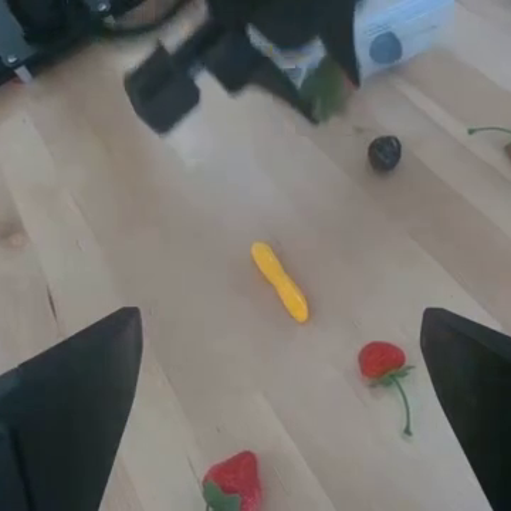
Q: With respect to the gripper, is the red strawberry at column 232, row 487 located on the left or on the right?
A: left
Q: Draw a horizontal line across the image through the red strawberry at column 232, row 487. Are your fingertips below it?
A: no
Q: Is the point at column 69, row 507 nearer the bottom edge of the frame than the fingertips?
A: yes
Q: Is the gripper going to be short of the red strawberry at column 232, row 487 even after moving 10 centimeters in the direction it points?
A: no
